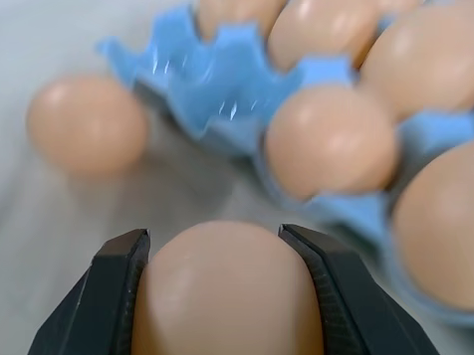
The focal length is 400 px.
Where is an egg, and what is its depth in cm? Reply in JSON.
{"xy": [88, 125], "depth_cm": 14.3}
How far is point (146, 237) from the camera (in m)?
0.09
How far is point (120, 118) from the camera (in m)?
0.15
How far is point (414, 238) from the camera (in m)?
0.09
